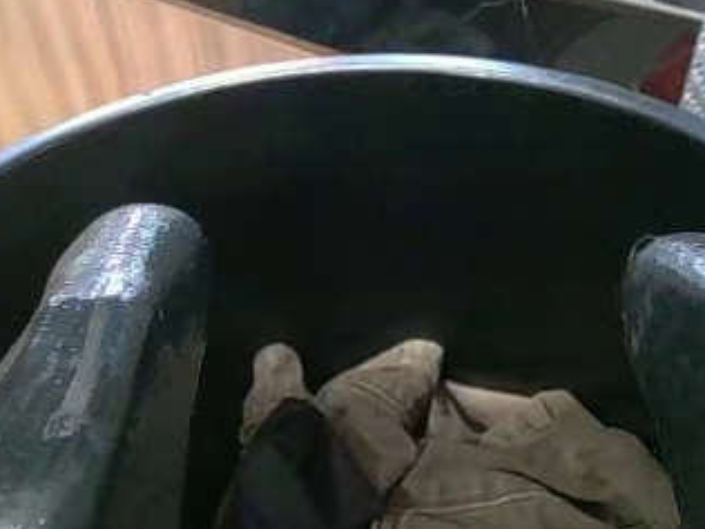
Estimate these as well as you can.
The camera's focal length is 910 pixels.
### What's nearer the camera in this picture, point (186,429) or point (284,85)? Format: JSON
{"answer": "point (186,429)"}

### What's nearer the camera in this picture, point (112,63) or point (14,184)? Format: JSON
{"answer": "point (14,184)"}

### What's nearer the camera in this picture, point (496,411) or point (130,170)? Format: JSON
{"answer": "point (130,170)"}

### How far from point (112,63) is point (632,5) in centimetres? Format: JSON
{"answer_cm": 60.7}

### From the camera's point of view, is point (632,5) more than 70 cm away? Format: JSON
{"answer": false}

